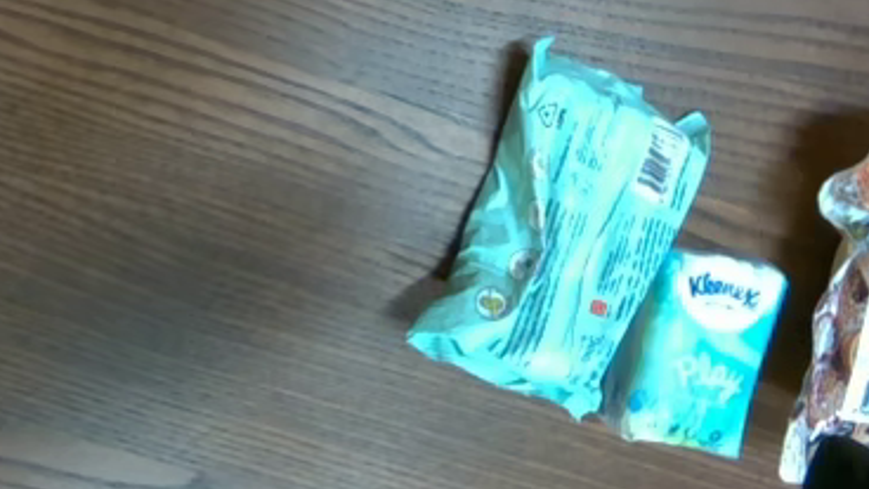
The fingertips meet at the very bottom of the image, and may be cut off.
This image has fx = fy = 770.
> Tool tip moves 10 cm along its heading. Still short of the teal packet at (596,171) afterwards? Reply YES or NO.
YES.
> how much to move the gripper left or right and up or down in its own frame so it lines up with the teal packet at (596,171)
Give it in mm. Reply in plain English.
The alignment correction needed for the teal packet at (596,171) in the gripper's own frame is 89 mm right and 34 mm down.
